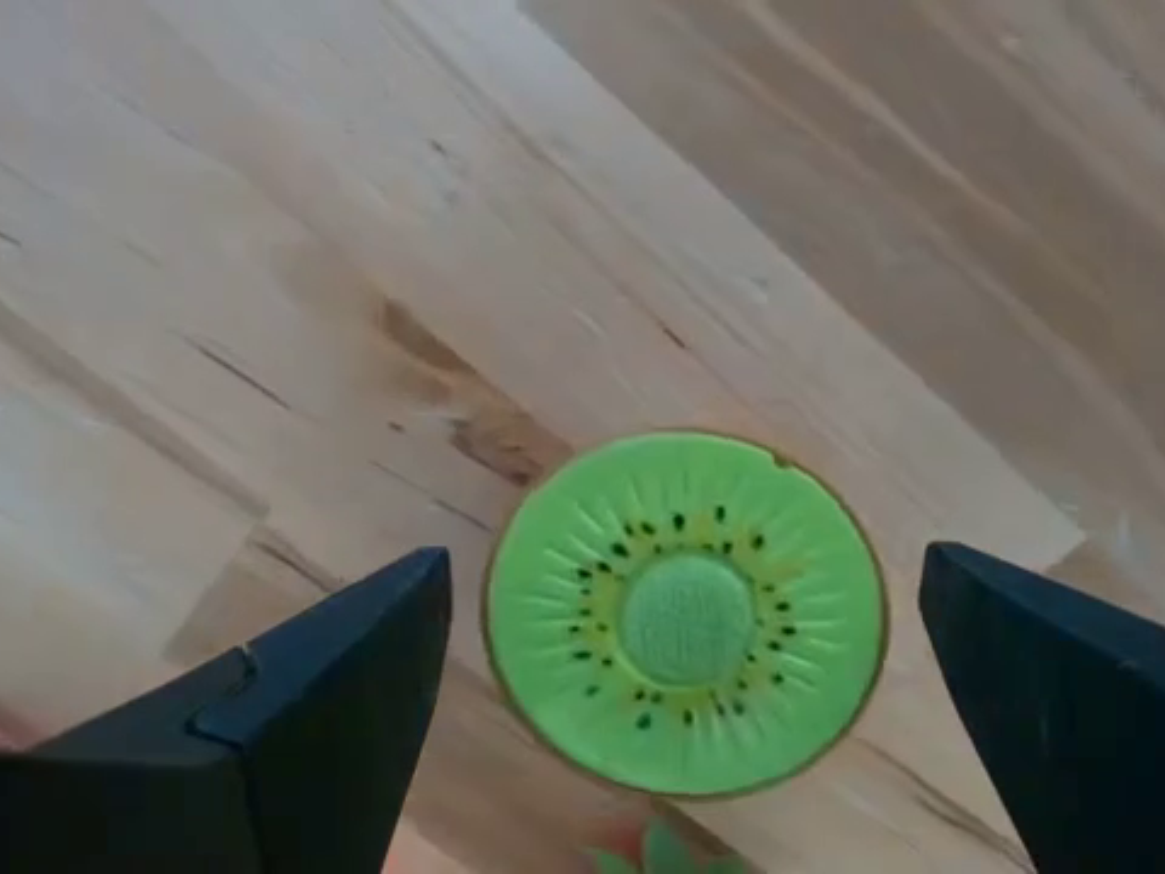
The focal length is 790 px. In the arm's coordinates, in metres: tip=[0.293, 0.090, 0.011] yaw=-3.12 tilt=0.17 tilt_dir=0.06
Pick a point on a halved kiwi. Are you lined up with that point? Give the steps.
Halved kiwi: pixel (683, 615)
Going straight down, the gripper lands at: (703, 569)
Offset right in the image: about -0.001 m
Offset up in the image: about 0.001 m
Image right, in the arm's axes = (cos(yaw), sin(yaw)) = (cos(-3.12), sin(-3.12)) = (-1.000, -0.022)
Image up, in the arm's axes = (-sin(yaw), cos(yaw)) = (0.022, -1.000)
Move = offset right * image right + offset up * image up = -0.001 * (-1.000, -0.022) + 0.001 * (0.022, -1.000) = (0.001, -0.001) m
Target = tip + move = (0.293, 0.090) + (0.001, -0.001) = (0.294, 0.089) m
Length of the move = sqrt(0.001^2 + (-0.001)^2) = 0.001 m
Lined up (within 0.02 m)? 0.001 < 0.02, so yes
